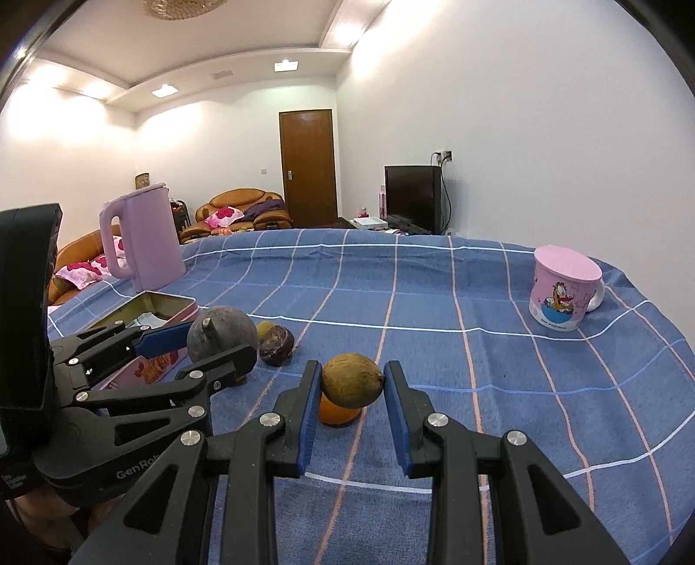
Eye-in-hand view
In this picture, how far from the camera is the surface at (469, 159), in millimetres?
about 1255 mm
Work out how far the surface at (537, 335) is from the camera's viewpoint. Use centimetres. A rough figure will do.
about 26 cm
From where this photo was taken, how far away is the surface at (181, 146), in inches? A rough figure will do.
about 124 in
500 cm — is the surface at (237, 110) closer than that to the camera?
yes
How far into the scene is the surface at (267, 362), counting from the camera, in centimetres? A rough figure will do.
about 24 cm
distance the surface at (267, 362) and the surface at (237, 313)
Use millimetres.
about 99 mm
